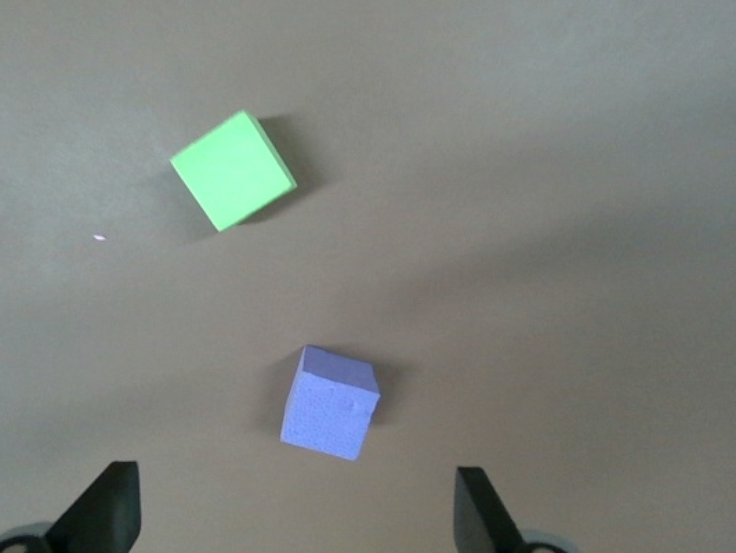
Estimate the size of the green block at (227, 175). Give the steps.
Actual span ~ 6.3 cm
Endpoints: (195, 197), (272, 146)
Span in pixels = sqrt((272 - 195)**2 + (197 - 146)**2) = 92 px
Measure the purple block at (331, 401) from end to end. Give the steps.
Actual span ~ 7.9 cm
Endpoints: (317, 449), (346, 356)
Span in pixels = sqrt((346 - 317)**2 + (449 - 356)**2) = 97 px
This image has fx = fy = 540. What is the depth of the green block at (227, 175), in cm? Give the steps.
Depth = focal length * actual span / span in pixels = 540 * 6.3 / 92 = 37.0 cm
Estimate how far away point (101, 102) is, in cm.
40.7
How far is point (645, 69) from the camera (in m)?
0.403
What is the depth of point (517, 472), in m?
0.485
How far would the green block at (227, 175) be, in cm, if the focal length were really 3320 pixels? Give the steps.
Depth = focal length * actual span / span in pixels = 3320 * 6.3 / 92 = 227.3 cm
